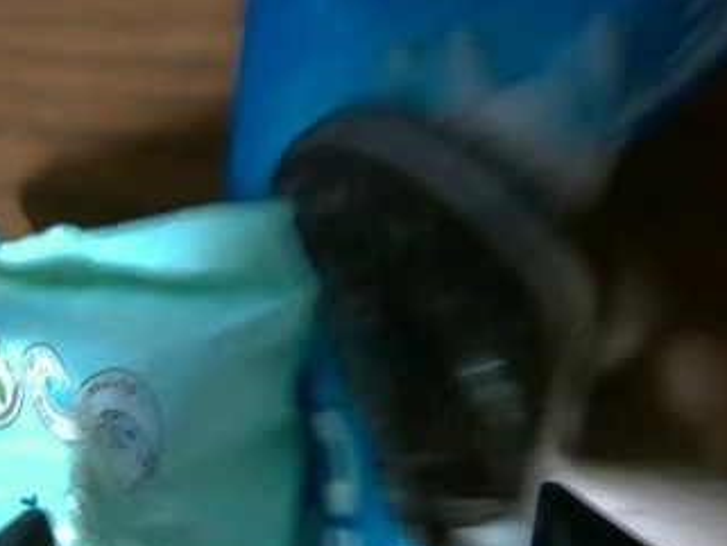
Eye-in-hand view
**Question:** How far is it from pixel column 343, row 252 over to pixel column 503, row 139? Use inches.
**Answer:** Roughly 0.8in

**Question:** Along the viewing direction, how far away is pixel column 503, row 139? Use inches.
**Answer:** Roughly 2.7in

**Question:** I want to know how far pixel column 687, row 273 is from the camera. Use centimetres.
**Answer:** Roughly 9.7cm

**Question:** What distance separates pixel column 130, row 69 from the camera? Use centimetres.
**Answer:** Roughly 12.3cm

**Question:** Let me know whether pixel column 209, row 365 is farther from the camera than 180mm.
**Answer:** No

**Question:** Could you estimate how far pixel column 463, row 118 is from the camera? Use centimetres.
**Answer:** Roughly 7.0cm

